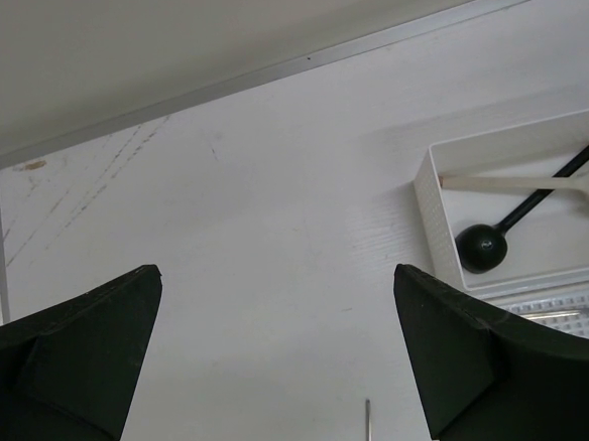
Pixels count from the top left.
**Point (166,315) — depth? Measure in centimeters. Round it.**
43 cm.

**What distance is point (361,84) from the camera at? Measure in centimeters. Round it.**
44 cm.

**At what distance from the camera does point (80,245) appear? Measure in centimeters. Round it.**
47 cm.

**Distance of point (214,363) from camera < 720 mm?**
Yes.

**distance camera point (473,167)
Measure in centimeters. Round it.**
39 cm.

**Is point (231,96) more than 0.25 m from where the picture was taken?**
Yes.

